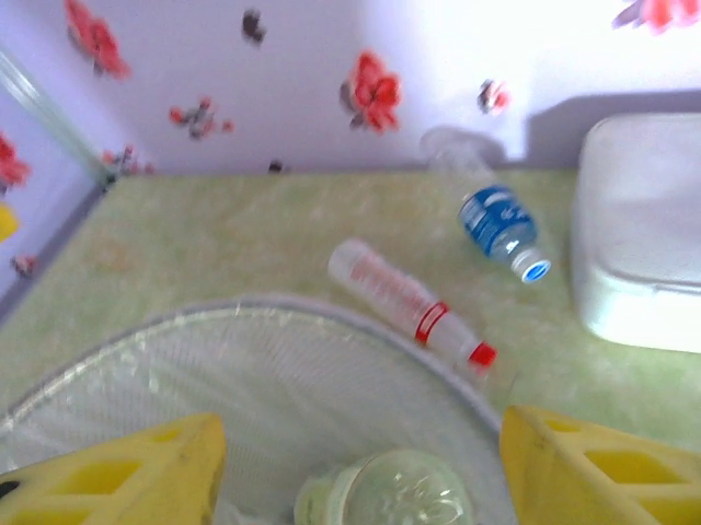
The pale bottle seen at (382, 498) and the spot at pixel (107, 92) differ in depth, and the closer of them is the pale bottle seen at (382, 498).
Comparing the spot at pixel (483, 62) and the spot at pixel (496, 152), the more distant object is the spot at pixel (496, 152).
In camera coordinates, the spot at pixel (612, 191) has a depth of 40 cm.
The camera's distance to the spot at pixel (589, 266) is greater than its distance to the spot at pixel (202, 323) by 18 cm.
